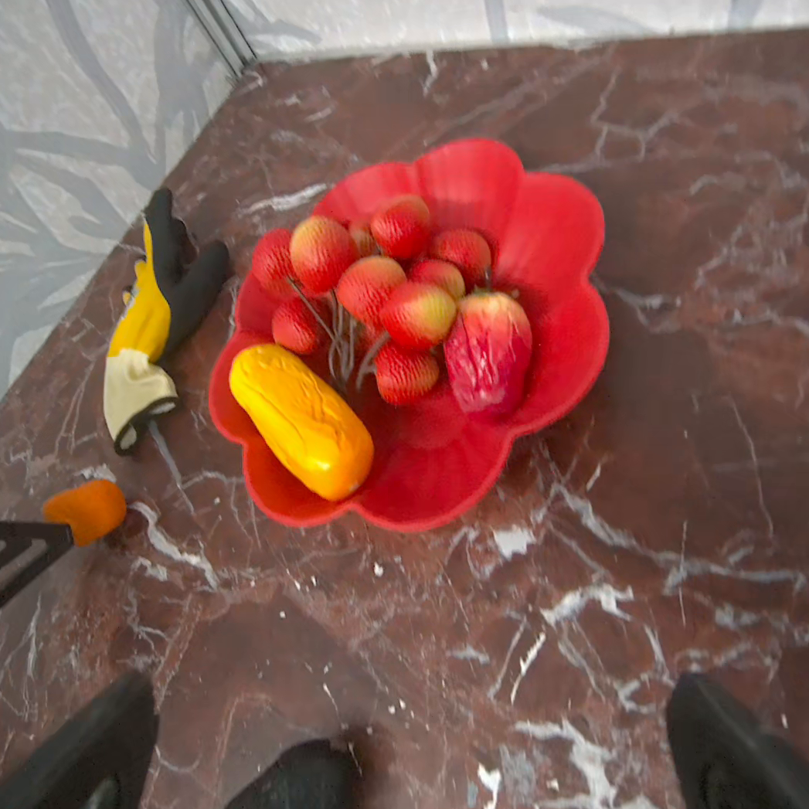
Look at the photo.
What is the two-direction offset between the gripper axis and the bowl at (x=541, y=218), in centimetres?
right by 8.5 centimetres / up by 3.6 centimetres
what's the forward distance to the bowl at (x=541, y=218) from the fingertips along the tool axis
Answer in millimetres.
261 millimetres
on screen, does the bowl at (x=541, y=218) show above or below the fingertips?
above
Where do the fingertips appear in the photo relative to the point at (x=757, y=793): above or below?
above
